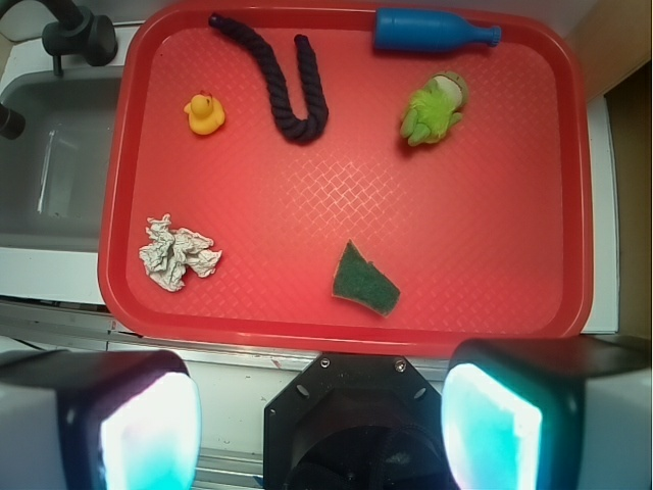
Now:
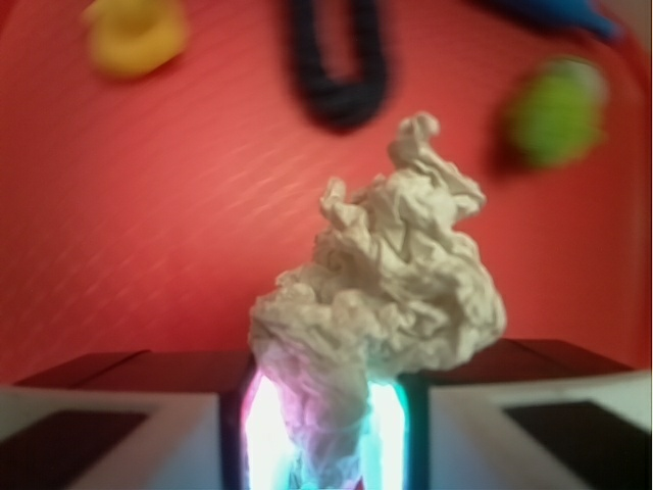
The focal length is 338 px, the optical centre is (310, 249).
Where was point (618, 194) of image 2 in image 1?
[521, 152]
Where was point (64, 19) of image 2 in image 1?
[175, 112]
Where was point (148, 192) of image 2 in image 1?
[215, 183]
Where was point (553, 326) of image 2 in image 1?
[459, 244]
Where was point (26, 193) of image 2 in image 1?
[166, 188]
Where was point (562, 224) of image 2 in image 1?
[461, 177]
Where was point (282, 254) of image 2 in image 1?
[276, 207]
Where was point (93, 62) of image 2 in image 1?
[189, 130]
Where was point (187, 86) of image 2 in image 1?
[229, 135]
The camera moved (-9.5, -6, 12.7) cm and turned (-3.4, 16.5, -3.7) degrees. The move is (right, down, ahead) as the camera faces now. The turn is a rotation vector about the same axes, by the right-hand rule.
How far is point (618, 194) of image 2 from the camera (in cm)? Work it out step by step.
Match in image 1: (521, 152)
Lens distortion: too large to triangulate
Depth ≈ 20.0 cm
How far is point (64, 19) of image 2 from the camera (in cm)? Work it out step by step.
Match in image 1: (175, 112)
Lens distortion: too large to triangulate
Depth ≈ 11.9 cm
